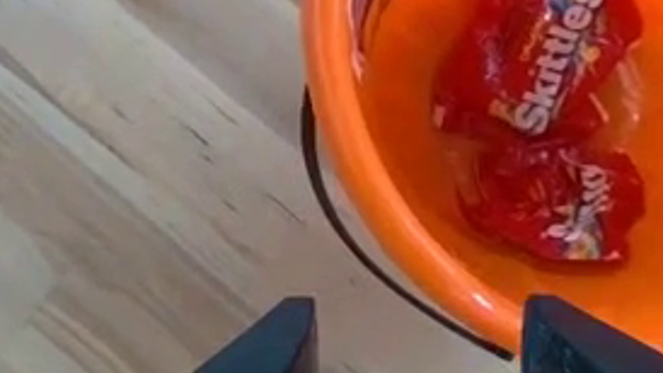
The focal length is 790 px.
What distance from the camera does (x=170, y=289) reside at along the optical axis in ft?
1.008

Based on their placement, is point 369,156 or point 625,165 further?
point 625,165

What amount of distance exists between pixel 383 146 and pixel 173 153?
0.272 ft

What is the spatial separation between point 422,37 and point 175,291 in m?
0.137

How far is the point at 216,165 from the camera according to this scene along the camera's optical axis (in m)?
0.309

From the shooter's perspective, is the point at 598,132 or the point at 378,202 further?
the point at 598,132

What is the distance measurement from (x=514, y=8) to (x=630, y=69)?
0.169ft

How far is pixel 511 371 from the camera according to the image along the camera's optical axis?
31.1 cm

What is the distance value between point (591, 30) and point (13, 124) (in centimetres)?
22.3

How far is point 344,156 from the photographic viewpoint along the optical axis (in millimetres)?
178

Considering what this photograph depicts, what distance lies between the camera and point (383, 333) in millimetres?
309

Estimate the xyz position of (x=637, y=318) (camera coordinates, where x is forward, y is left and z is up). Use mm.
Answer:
(199, -79, -34)

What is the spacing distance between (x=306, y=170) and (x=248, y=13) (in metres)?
0.066

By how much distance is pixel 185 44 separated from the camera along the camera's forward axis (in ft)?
1.017

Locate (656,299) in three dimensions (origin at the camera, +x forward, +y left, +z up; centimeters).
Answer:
(21.3, -9.0, -3.1)

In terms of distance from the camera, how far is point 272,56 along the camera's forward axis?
31.1 centimetres

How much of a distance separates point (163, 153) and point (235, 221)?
0.039m

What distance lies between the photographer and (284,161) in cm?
31.0

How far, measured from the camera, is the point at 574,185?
0.278 meters

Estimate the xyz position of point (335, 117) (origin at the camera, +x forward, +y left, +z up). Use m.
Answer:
(0.177, -0.001, 0.016)
